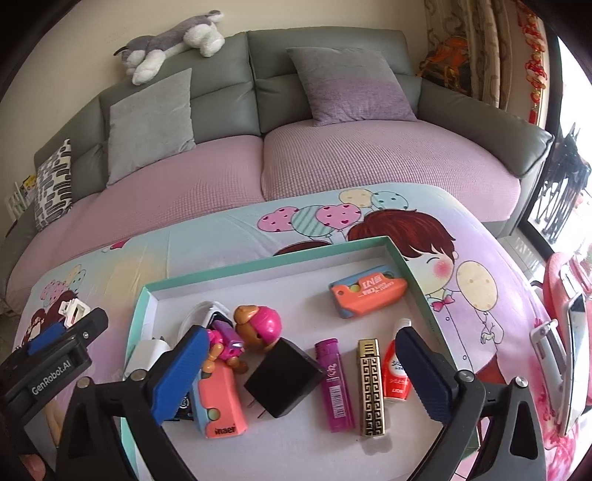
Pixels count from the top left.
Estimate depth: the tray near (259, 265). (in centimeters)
Maybe 23.4 cm.
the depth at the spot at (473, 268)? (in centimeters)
Estimated at 21.4 cm.
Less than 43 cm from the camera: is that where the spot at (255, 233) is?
yes
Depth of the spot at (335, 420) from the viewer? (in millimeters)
About 139 mm from the camera.
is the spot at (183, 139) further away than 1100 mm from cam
no
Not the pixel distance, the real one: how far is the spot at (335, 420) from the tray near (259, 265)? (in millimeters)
Somewhere around 164 mm.
